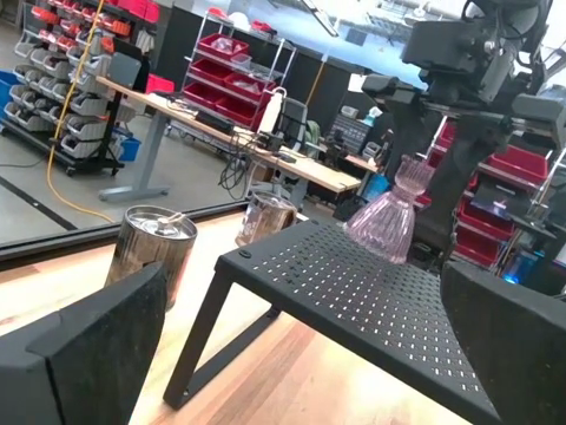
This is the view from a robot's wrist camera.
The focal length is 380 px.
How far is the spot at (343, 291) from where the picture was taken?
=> 27.5 cm
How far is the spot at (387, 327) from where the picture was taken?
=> 24.7 cm
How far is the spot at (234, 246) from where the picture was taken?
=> 63.0 cm
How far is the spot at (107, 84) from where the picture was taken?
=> 275.2 cm
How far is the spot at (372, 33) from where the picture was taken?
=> 499.6 cm
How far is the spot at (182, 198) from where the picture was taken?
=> 338.7 cm
